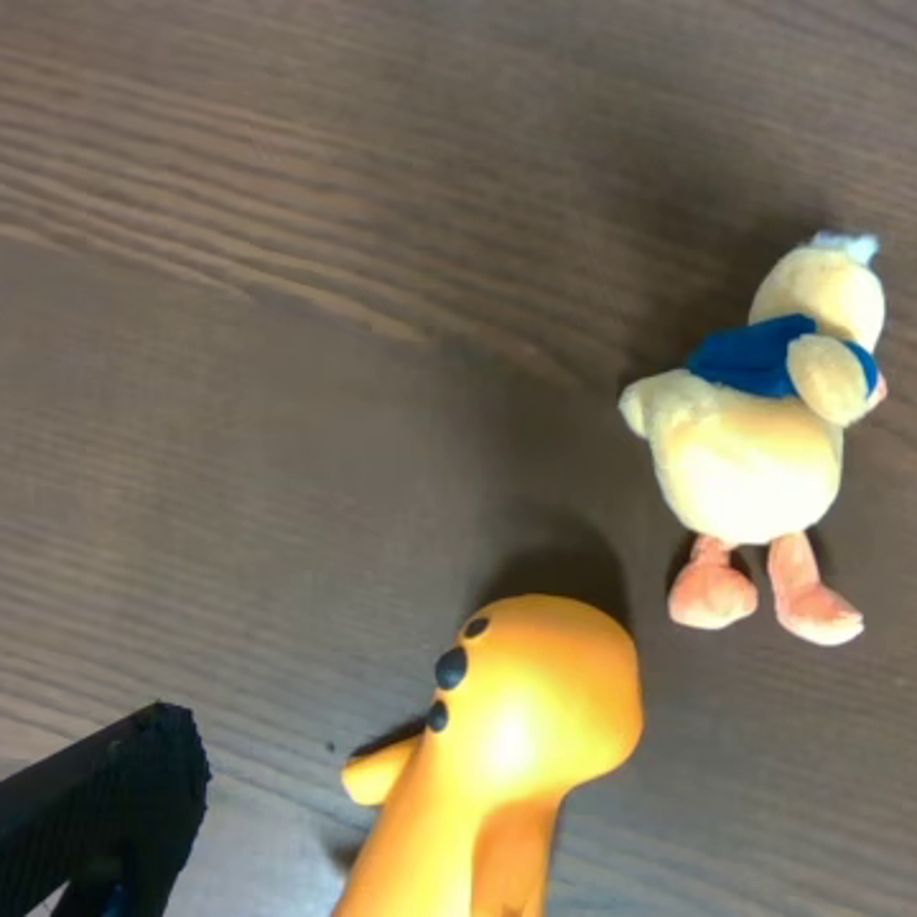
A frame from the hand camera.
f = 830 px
Prompt: Tell me the sideways offset of the orange toy relative to the end effector. Answer in centimetres. Digits only. Use signs: + is left.
Response: 1.4

Prompt: To get my fingers lined up with the fuzzy cloth duck seen at column 742, row 419, which way and how far do I move sideways? Answer in centimetres. Digits only. Count left as positive.
Response: -5.2

Prompt: How far must the jaws travel forward to reach the level of the orange toy? Answer in centimetres. Digits only.
Response: 11.4

